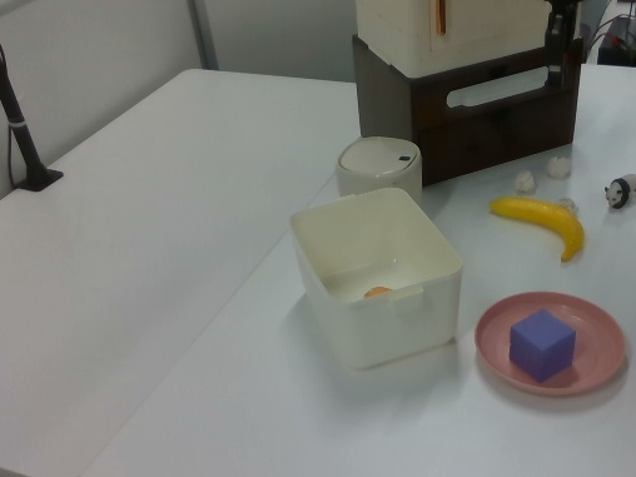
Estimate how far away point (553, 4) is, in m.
1.060
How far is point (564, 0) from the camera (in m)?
1.052
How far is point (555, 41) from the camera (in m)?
1.065
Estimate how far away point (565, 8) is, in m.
1.058
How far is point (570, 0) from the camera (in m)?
1.051
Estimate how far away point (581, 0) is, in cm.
105.6
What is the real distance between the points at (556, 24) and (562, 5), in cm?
2.6
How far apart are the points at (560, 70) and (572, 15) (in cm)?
8.1
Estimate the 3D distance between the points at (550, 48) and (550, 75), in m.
0.060
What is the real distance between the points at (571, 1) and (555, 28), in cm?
4.1
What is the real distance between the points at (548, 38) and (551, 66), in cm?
6.5
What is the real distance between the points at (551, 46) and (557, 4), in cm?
5.7
